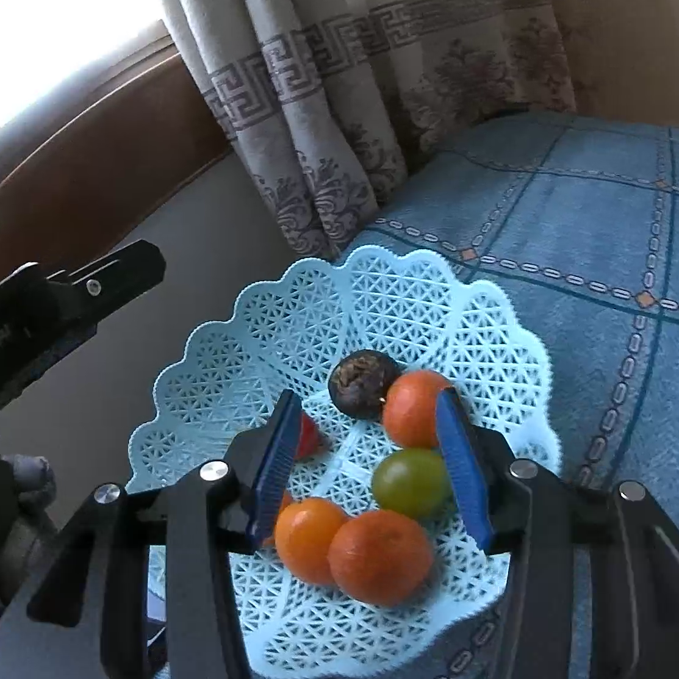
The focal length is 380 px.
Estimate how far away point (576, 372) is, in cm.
17.4
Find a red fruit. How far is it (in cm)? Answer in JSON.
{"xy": [309, 449], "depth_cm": 19.0}
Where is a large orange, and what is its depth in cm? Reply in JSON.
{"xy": [380, 556], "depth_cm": 10.8}
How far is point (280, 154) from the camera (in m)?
0.261
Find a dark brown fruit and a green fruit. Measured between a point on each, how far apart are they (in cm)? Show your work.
Dark brown fruit: pixel (360, 380), depth ~ 19.0 cm
Green fruit: pixel (410, 482), depth ~ 14.0 cm
Difference in the image plane ~ 3.9 cm
Depth difference = 19.0 - 14.0 = 5.0 cm
Distance = sqrt(difference in the image plane**2 + depth difference**2) = sqrt(3.9**2 + 5.0**2) = 6.3 cm
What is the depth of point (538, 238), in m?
0.247
